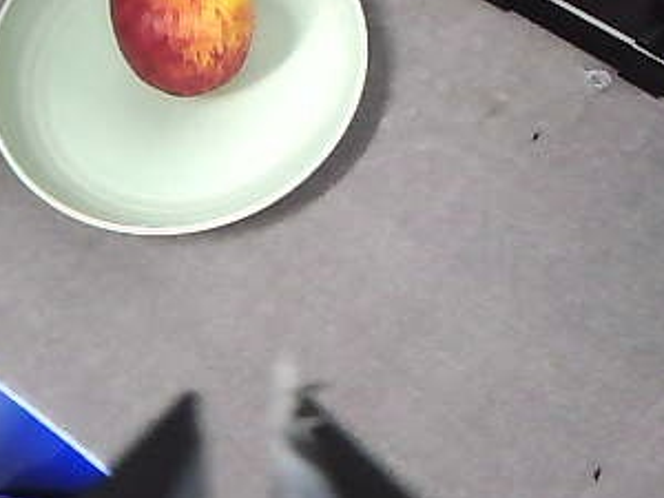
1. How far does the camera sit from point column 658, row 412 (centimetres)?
45.8 centimetres
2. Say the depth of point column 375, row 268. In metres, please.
0.487 metres
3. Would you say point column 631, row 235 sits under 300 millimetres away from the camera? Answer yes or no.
no
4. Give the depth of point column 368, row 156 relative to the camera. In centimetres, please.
50.9 centimetres
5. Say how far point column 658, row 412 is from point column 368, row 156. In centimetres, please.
18.0 centimetres
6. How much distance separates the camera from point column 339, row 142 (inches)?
20.2 inches
